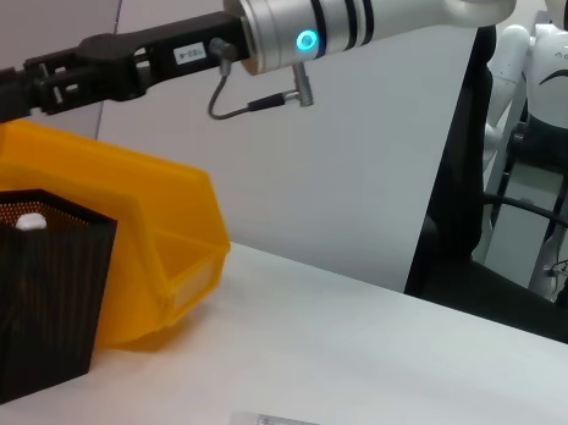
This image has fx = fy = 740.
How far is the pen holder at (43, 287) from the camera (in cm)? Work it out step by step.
True size ≈ 12.3 cm
Edges: (58, 197), (58, 384)
Size in the image = 384 - 197 = 187 px
Depth = focal length * true size / size in the image = 740 * 12.3 / 187 = 48.7 cm
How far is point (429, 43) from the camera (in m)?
0.85
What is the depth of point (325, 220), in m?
0.90
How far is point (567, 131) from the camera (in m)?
2.45
